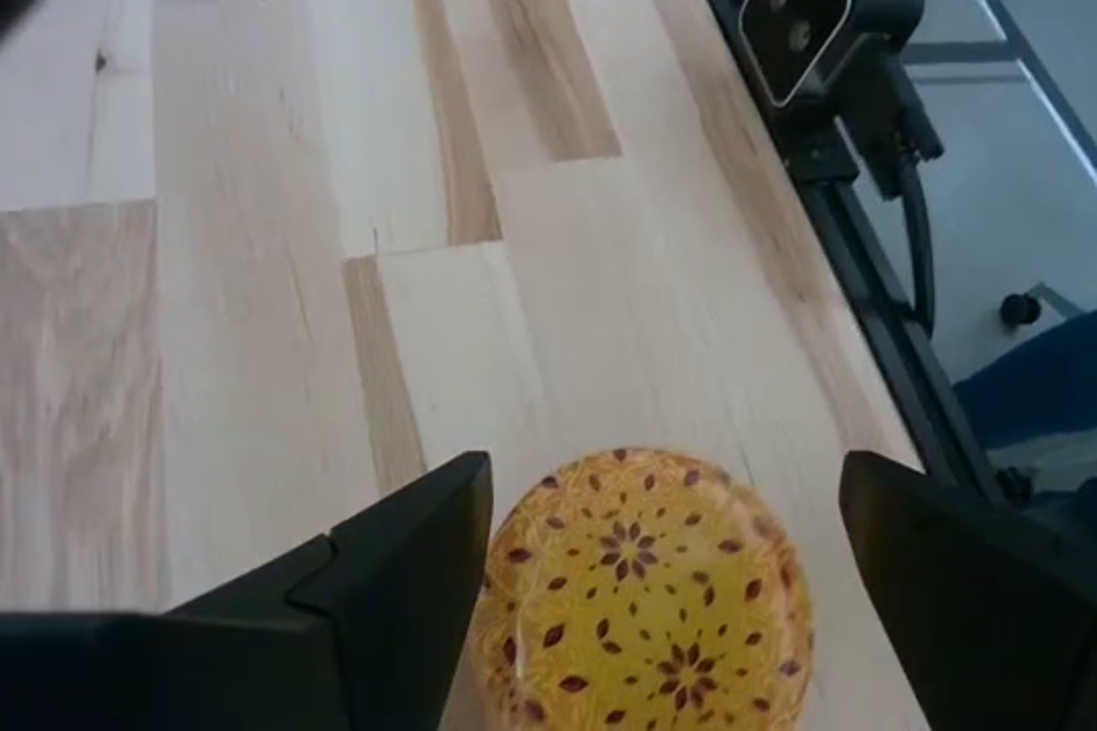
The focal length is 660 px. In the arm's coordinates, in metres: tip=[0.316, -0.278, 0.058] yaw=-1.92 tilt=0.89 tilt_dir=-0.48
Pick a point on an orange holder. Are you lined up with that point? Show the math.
Orange holder: at (647, 591)
Going straight down, the gripper lands at: (653, 515)
Error right in the picture ≈ -0.002 m
Error up in the picture ≈ -0.013 m
Picture right, in the arm's axes = (cos(yaw), sin(yaw)) = (cos(-1.92), sin(-1.92)) = (-0.342, -0.940)
Picture up, in the arm's axes = (-sin(yaw), cos(yaw)) = (0.940, -0.342)
Move = error right · picture right + error up · picture up = -0.002 · (-0.342, -0.940) + (-0.013) · (0.940, -0.342) = (-0.012, 0.006) m
Target = tip + move = (0.316, -0.278) + (-0.012, 0.006) = (0.304, -0.272) m
Length of the move = √((-0.012)² + 0.006²) = 0.013 m
Lined up (within 0.02 m)? 0.013 < 0.02, so yes
